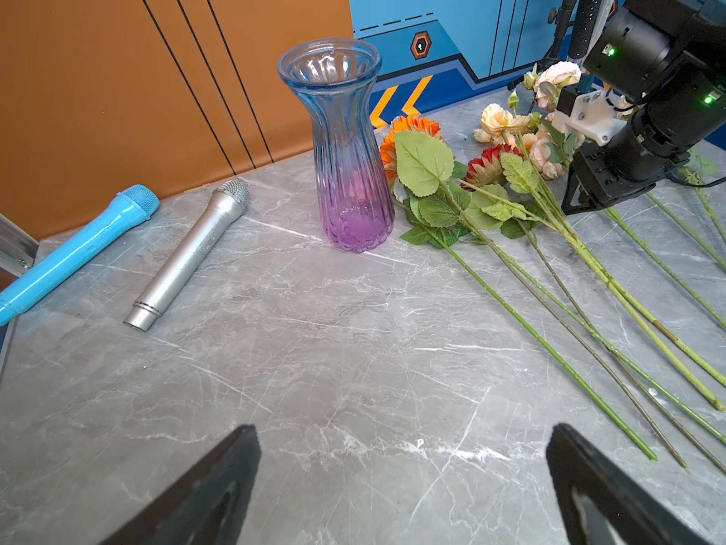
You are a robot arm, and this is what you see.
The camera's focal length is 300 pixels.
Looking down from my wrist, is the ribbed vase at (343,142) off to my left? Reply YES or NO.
YES.
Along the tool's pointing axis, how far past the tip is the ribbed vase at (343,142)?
Approximately 28.0 centimetres.
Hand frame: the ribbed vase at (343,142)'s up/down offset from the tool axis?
Up by 5.3 centimetres.
